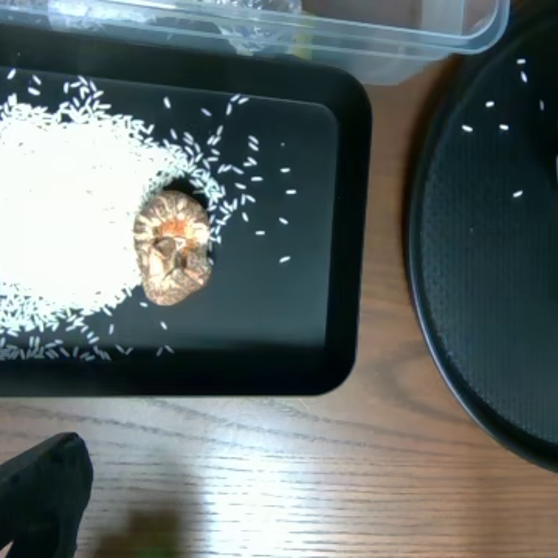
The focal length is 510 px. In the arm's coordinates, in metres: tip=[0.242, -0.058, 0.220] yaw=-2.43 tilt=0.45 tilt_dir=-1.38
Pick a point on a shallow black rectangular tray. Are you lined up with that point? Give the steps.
Shallow black rectangular tray: at (264, 330)
Spot straight below the gripper: (243, 307)
Offset right in the picture ≈ 0.013 m
Offset up in the picture ≈ -0.015 m
Picture right, in the arm's axes = (cos(yaw), sin(yaw)) = (cos(-2.43), sin(-2.43)) = (-0.757, -0.653)
Picture up, in the arm's axes = (-sin(yaw), cos(yaw)) = (0.653, -0.757)
Move = offset right · picture right + offset up · picture up = 0.013 · (-0.757, -0.653) + (-0.015) · (0.653, -0.757) = (-0.020, 0.003) m
New position = tip + move = (0.242, -0.058) + (-0.020, 0.003) = (0.222, -0.055) m
Length of the move = √((-0.020)² + 0.003²) = 0.02022 m
Lined up (within 0.02 m)? 0.02022 ≥ 0.02, so no
